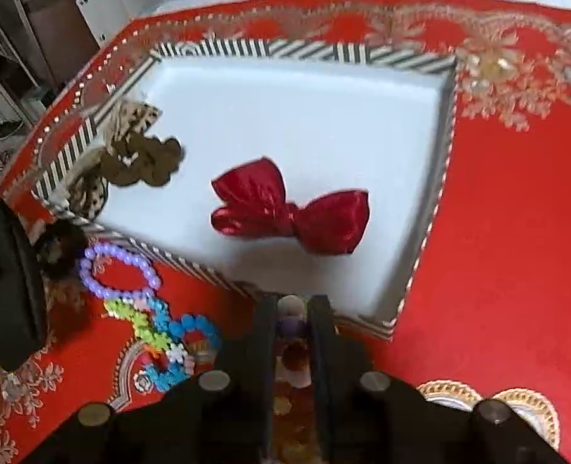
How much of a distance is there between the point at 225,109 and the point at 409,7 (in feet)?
0.861

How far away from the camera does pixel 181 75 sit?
16.02 inches

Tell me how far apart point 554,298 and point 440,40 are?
287 mm

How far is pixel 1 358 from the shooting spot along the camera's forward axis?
0.622ft

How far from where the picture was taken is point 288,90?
13.61 inches

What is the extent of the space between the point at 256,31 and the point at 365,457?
471 millimetres

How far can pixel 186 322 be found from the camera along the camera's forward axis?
0.787 ft

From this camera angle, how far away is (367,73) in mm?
324

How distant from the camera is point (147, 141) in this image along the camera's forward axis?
0.320 m

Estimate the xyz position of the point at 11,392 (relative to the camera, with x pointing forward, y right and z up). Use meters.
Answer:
(0.243, -0.226, -0.137)

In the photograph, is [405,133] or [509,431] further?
[405,133]

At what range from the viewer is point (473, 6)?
37.7 centimetres

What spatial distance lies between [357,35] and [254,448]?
0.415 m

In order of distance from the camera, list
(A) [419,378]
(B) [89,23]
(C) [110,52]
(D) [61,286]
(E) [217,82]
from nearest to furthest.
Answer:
(A) [419,378] < (D) [61,286] < (E) [217,82] < (C) [110,52] < (B) [89,23]

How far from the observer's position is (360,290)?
23.1 cm

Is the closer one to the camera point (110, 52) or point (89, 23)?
point (110, 52)

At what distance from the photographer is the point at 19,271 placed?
0.200m

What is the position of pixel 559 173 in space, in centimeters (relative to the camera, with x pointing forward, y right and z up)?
(23.9, 20.8, 4.1)

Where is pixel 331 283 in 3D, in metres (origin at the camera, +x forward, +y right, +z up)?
(0.239, 0.029, -0.032)

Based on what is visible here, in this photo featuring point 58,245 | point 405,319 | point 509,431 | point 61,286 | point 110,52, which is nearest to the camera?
point 509,431

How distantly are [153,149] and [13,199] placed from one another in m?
0.220

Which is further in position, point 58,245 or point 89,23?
point 89,23

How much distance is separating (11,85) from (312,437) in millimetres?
2572
